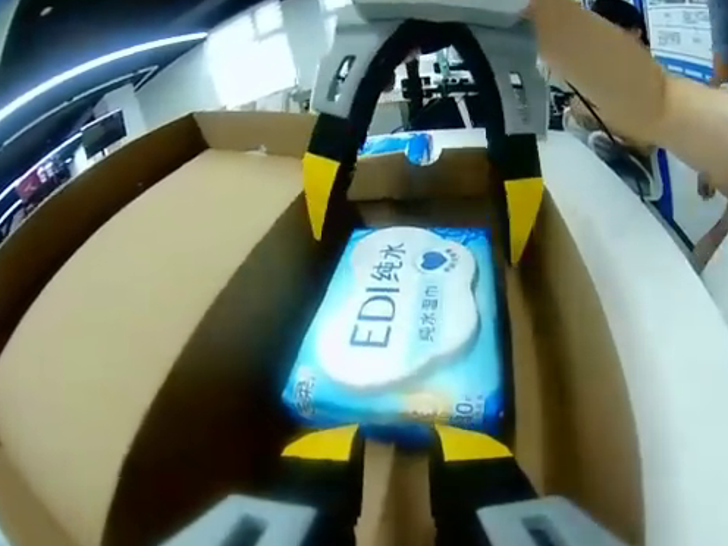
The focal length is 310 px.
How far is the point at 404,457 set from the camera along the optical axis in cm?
13.7

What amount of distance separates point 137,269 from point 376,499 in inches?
6.89

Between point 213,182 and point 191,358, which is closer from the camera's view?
point 191,358

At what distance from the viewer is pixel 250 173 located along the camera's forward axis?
22.4 centimetres

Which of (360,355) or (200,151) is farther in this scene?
(200,151)

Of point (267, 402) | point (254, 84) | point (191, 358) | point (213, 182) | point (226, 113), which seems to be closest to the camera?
point (191, 358)

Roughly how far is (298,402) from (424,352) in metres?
0.065

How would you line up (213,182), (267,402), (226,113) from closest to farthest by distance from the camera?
(267,402) < (213,182) < (226,113)

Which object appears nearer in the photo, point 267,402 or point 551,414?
point 551,414

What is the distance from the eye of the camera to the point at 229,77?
12.610 feet

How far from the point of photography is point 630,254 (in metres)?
0.205

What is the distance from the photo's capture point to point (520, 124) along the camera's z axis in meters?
0.125

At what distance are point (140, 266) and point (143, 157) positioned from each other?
5.01 inches

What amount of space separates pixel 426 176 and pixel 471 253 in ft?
0.291

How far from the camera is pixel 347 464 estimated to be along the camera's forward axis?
0.271ft

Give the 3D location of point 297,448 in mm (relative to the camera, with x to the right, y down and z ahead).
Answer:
(-24, 59, 92)

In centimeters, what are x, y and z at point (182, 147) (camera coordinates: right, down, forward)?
(-17.3, -12.0, 23.8)

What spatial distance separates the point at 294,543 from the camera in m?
0.046

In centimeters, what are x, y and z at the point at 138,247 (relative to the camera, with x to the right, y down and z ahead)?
(-13.7, -1.8, 15.0)

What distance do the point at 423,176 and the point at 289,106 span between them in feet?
13.387

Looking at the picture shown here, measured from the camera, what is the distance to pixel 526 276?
0.206m

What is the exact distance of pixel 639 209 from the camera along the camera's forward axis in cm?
25.3

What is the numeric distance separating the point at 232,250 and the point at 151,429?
0.099 m
